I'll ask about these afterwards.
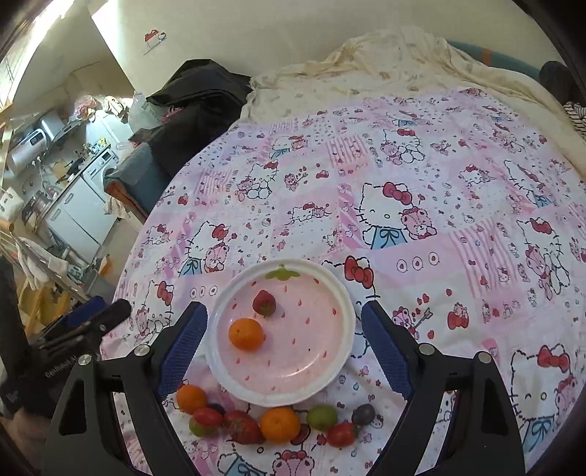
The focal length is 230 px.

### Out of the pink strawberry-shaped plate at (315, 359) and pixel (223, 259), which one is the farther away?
pixel (223, 259)

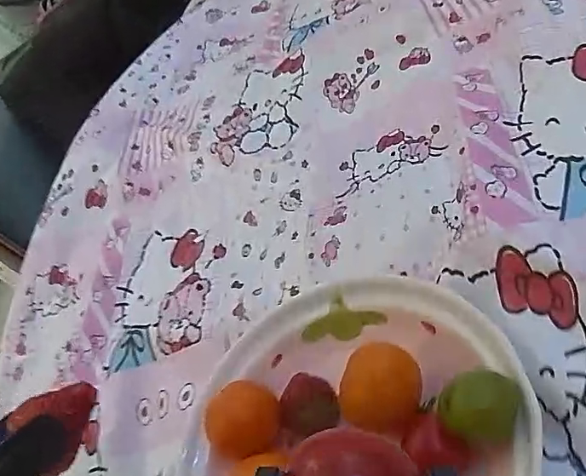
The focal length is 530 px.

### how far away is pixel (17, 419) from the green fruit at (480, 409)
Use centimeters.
18.8 cm

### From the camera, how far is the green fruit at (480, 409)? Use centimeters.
18.5 cm

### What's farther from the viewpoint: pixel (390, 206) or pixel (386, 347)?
pixel (390, 206)

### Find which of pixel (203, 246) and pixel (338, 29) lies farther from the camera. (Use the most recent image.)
pixel (338, 29)

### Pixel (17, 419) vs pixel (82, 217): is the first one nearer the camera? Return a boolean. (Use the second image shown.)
true

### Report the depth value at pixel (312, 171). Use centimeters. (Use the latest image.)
37.6 cm

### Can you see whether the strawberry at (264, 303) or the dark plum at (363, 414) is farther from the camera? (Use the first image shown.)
the strawberry

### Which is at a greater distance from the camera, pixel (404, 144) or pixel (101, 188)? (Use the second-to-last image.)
pixel (101, 188)

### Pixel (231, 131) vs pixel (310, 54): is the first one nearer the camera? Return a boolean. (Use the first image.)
true

